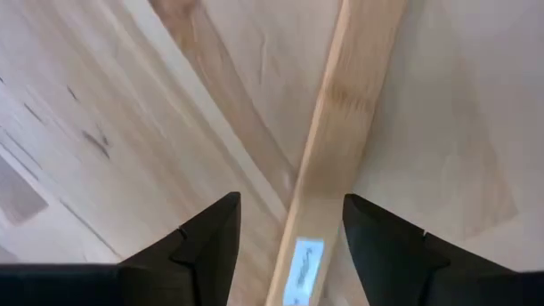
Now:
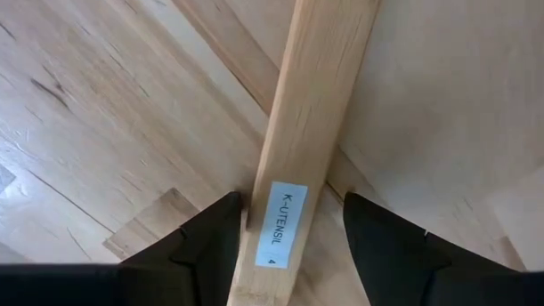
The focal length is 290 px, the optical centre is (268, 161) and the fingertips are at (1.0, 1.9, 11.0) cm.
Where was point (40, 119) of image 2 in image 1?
[82, 162]
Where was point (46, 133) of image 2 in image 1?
[84, 174]
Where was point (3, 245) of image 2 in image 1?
[13, 255]
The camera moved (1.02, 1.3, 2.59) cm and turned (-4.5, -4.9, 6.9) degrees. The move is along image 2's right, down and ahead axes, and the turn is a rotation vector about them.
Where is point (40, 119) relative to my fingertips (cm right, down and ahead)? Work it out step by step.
Match in image 1: (82, 162)
Lens distortion: small
Without the rotation = (82, 162) rotated by (4.5, 4.9, -6.9) degrees = (115, 160)
Shift in x = 115 - 40 = 75 px
Pixels from centre = 115 - 268 = -153 px
Depth = (focal length * move right - pixels from centre * move ahead) / shift = (290 * 1.02 - (-153) * 2.59) / 75 = (295.8 - (-396.27)) / 75 = 692.07 / 75 = 9.2 cm
Right of the camera: about -7.4 cm
Down from the camera: about -1.4 cm
Offset = (right, down, depth) - fingertips = (-7.4, -1.4, 9.2) - (1.0, 1.9, 11.0) = (-8.4, -3.3, -1.8) cm
Is that point where the fingertips would close? no
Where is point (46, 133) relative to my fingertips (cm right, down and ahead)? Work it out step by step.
Match in image 1: (84, 174)
Lens distortion: small
Without the rotation = (84, 174) rotated by (4.5, 4.9, -6.9) degrees = (119, 171)
Shift in x = 119 - 46 = 73 px
Pixels from centre = 119 - 268 = -149 px
Depth = (focal length * move right - pixels from centre * move ahead) / shift = (290 * 1.02 - (-149) * 2.59) / 73 = (295.8 - (-385.91)) / 73 = 681.71 / 73 = 9.3 cm
Right of the camera = (x - centre x) * depth / focal length = (46 - 268) * 9.3 / 290 = -7.1 cm
Down from the camera = (y - centre y) * depth / focal length = (133 - 161) * 9.3 / 290 = -0.9 cm
Offset = (right, down, depth) - fingertips = (-7.1, -0.9, 9.3) - (1.0, 1.9, 11.0) = (-8.1, -2.8, -1.7) cm
Is that point where the fingertips would close? no
